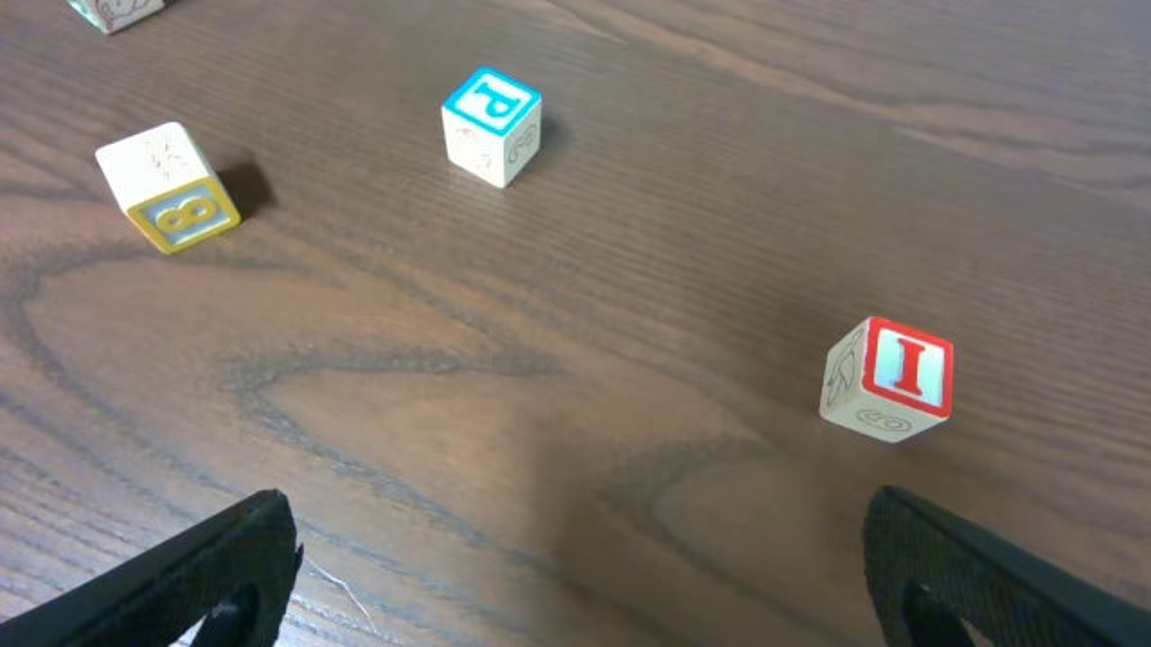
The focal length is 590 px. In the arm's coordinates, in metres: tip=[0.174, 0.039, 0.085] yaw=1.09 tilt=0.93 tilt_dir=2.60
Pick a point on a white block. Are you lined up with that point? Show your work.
White block: pixel (173, 200)
Spot straight below the gripper: (545, 582)
Offset right in the image ≈ -0.136 m
Offset up in the image ≈ 0.120 m
Image right, in the arm's axes = (cos(yaw), sin(yaw)) = (cos(1.09), sin(1.09)) = (0.462, 0.887)
Image up, in the arm's axes = (-sin(yaw), cos(yaw)) = (-0.887, 0.462)
Move = offset right * image right + offset up * image up = -0.136 * (0.462, 0.887) + 0.120 * (-0.887, 0.462) = (-0.169, -0.065) m
Goal = tip + move = (0.174, 0.039) + (-0.169, -0.065) = (0.005, -0.026) m
Distance to move = sqrt((-0.169)^2 + (-0.065)^2) = 0.181 m
Lined up (within 0.02 m)? 0.181 >= 0.02, so no
